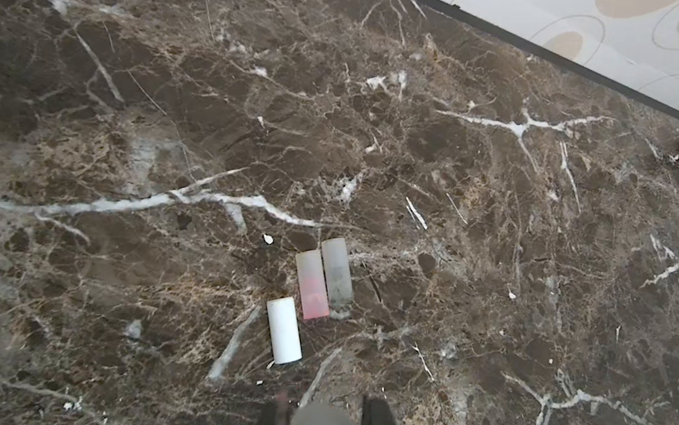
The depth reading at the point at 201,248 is 235 mm.
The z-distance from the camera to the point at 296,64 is 297 mm.
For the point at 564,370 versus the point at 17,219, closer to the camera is the point at 17,219.
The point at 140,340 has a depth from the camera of 210 mm.
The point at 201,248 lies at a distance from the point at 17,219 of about 85 mm.
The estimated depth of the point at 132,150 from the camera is 227 mm.
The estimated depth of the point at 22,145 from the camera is 202 mm.
